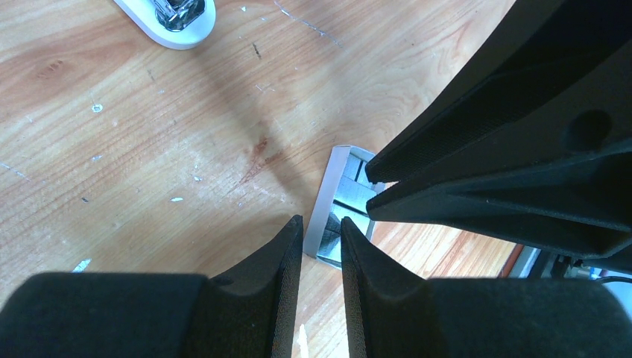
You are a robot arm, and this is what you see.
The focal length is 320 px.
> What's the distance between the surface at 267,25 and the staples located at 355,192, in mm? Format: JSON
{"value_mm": 85}
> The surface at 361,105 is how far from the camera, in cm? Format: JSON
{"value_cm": 17.3}
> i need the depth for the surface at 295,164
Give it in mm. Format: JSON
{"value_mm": 151}
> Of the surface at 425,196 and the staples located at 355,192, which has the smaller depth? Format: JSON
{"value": "surface at 425,196"}
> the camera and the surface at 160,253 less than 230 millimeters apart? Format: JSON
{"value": true}
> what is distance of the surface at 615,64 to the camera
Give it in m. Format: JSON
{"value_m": 0.062}
